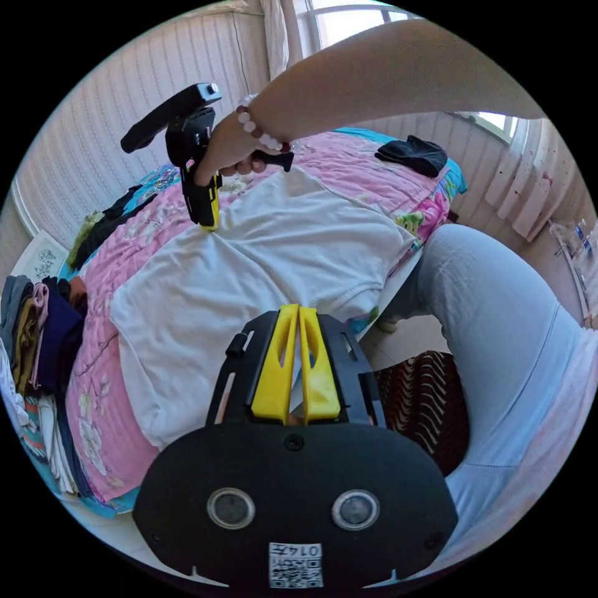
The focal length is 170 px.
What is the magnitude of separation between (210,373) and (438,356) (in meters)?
0.37

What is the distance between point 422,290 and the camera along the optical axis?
1.218 feet

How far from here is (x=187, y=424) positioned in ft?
0.54

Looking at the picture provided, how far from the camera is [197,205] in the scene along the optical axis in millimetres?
217

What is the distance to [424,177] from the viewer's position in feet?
1.36

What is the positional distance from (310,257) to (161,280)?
287mm

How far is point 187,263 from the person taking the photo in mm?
274

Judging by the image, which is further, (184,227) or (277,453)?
(184,227)

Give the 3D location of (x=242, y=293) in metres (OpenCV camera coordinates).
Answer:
(-0.085, -0.017, 0.236)

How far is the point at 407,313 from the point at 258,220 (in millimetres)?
551

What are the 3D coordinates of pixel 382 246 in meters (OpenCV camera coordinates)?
(0.140, -0.102, 0.276)

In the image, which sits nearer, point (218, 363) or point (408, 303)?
point (218, 363)

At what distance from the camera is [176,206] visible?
0.43 m

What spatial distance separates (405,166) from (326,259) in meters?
0.59

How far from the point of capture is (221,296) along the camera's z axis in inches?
9.26

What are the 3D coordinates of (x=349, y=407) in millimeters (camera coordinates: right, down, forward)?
(19, 40, 61)

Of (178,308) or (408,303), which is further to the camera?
(408,303)

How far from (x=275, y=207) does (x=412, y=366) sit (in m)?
0.42

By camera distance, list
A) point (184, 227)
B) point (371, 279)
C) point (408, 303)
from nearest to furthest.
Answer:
point (371, 279)
point (184, 227)
point (408, 303)

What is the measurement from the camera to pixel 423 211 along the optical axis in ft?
1.11

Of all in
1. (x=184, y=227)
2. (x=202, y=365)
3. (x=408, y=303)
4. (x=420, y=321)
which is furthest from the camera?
(x=420, y=321)

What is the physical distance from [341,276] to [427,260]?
9.79 inches

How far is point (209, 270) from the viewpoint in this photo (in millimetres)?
259
